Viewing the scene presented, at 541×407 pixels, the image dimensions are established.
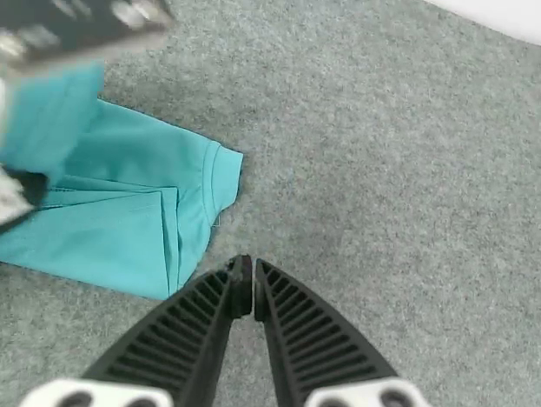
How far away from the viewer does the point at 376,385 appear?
75 mm

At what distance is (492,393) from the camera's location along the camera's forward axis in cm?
36.6

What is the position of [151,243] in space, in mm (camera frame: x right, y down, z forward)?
(-87, 29, 290)

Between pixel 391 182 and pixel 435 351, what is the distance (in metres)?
0.162

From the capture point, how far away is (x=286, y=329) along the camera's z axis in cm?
9.9

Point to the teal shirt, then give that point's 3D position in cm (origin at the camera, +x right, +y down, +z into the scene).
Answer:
(124, 211), at (-10.7, 0.6, 28.9)

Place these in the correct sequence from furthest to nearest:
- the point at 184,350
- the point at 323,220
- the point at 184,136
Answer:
the point at 323,220 → the point at 184,136 → the point at 184,350

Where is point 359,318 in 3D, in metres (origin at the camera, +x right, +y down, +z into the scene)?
(0.078, 0.101, 0.341)

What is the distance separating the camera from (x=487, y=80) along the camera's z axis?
1.495 ft

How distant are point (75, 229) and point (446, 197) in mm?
341

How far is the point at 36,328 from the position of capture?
26.7cm

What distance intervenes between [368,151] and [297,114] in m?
0.080

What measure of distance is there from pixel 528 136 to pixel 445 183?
0.145 m

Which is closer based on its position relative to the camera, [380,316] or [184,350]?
[184,350]

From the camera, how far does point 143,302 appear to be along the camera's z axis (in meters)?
0.291

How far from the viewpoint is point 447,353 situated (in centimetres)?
36.0

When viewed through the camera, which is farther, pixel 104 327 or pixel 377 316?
pixel 377 316

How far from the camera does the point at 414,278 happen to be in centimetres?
36.8
